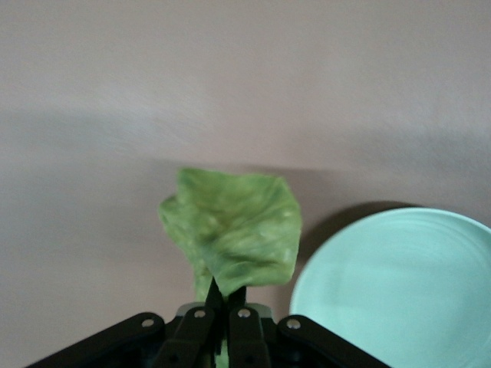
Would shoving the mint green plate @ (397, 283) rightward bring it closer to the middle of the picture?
No.
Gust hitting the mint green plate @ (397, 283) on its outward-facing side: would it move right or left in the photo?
Left.
